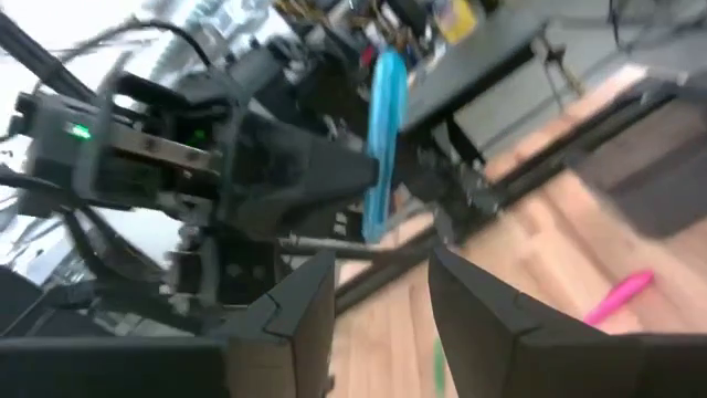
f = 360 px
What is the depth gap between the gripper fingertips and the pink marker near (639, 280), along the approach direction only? Roughly 0.235m ahead of the tips.
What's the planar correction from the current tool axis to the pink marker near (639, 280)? Go 0.304m to the right and 0.160m down.
